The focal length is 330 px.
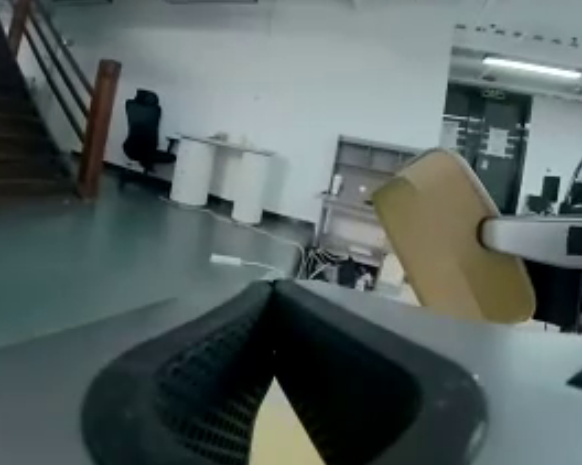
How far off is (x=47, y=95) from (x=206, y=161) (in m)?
3.197

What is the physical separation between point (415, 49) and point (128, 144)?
335.1cm

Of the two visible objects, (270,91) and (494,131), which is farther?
(494,131)

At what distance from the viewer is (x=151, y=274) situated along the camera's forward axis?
6.142 feet

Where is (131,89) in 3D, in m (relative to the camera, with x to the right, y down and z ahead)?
(-2.149, -1.818, 3.819)

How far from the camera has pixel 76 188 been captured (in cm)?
269.5

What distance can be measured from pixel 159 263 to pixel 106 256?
0.324m

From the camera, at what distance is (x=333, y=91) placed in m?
3.236

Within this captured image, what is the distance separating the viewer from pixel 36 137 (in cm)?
254.7

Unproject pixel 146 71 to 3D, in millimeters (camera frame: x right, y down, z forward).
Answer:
(-1902, -2021, 3714)

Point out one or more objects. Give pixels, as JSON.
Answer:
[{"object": "container", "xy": [455, 239]}]

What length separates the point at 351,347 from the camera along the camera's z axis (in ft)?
0.562

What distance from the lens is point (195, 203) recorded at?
344.9cm

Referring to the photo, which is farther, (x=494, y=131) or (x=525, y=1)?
(x=494, y=131)

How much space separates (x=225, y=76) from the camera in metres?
3.474

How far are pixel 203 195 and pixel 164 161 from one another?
0.710 metres

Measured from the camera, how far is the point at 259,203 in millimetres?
3298
